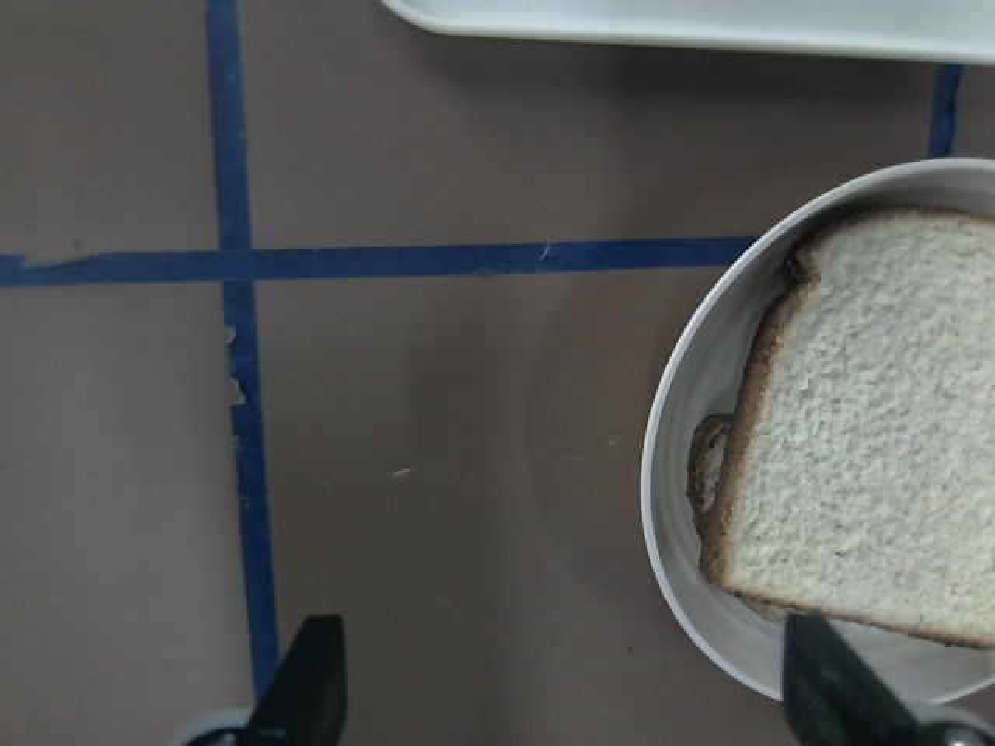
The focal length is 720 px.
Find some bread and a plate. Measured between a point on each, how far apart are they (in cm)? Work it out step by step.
Bread: at (855, 508), depth ≈ 23.3 cm
Plate: at (700, 384), depth ≈ 24.2 cm
Gap across the image ≈ 6.3 cm
Depth gap = 24.2 − 23.3 = 0.9 cm
Straight-line distance = √(gap across the image² + depth gap²) = √(6.3² + 0.9²) = 6.4 cm
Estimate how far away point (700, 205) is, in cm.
24.5
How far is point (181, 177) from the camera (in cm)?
22.4
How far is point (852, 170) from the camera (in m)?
0.25
